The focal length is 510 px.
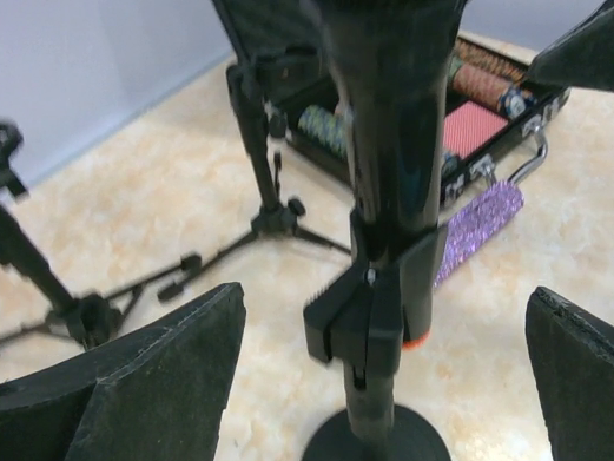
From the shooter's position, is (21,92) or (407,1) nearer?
(407,1)

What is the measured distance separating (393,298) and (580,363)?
0.316ft

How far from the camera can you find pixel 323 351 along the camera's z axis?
195mm

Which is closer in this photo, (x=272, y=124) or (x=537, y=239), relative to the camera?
(x=272, y=124)

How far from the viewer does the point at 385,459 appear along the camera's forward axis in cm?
31.8

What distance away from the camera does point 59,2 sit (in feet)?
1.966

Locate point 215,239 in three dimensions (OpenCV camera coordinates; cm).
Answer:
(-9.1, 1.0, 53.3)

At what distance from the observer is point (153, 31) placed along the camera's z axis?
70.3cm

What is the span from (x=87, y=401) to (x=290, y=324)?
381mm

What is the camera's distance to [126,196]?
0.593 metres

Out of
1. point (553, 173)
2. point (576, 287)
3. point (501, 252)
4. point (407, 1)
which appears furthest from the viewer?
point (553, 173)

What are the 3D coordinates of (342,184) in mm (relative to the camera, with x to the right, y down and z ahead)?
(40, -51, 563)

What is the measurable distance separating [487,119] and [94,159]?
46.7 cm

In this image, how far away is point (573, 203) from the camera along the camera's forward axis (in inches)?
19.82

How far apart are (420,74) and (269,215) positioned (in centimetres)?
34.0

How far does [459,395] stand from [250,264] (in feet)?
0.756

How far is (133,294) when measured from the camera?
455 millimetres

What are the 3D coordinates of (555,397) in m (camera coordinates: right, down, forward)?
(0.059, 0.040, 0.114)

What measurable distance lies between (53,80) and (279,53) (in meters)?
0.362

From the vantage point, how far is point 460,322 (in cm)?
43.1

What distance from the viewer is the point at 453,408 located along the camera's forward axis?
38.3 centimetres

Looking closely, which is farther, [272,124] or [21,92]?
[21,92]

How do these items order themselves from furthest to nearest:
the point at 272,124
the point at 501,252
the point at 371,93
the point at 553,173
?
the point at 553,173 > the point at 501,252 > the point at 272,124 > the point at 371,93
